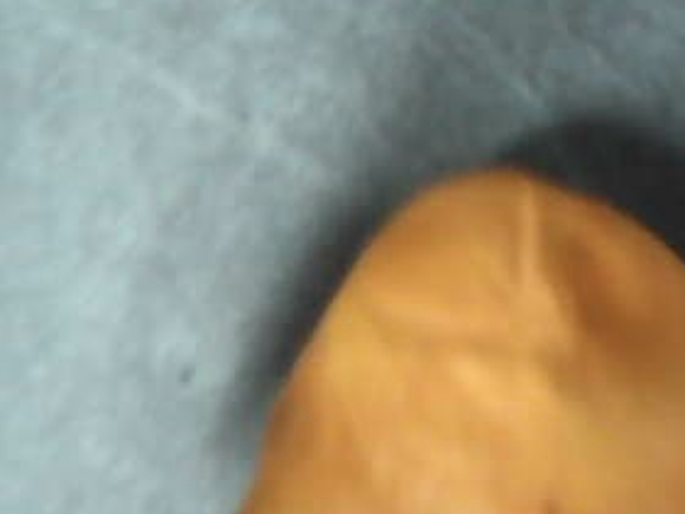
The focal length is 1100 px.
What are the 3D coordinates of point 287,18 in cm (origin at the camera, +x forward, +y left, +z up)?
(14.2, 0.7, 3.0)

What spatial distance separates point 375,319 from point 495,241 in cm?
1.4

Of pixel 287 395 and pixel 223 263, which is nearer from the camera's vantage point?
pixel 287 395

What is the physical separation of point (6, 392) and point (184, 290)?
32mm

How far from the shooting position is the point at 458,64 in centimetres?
13.8

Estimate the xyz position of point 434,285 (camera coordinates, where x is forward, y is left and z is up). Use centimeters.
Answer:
(10.8, -0.9, -0.3)

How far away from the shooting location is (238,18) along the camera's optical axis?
0.144 m

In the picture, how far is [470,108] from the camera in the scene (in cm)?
13.8

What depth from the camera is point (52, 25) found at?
14.9cm

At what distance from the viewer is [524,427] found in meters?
0.101

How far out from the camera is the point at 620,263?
0.353ft

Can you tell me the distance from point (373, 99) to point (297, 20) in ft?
0.045

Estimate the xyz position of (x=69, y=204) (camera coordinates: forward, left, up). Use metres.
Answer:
(0.152, 0.037, 0.007)

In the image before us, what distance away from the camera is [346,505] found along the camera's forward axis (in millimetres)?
104

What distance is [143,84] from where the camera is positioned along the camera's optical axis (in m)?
0.148

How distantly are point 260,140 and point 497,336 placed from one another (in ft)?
0.175

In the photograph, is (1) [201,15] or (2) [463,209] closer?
(2) [463,209]

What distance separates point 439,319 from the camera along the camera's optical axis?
106 mm

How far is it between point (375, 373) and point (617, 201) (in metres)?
0.046

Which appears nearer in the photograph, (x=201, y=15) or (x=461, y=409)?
(x=461, y=409)

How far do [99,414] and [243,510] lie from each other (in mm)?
45
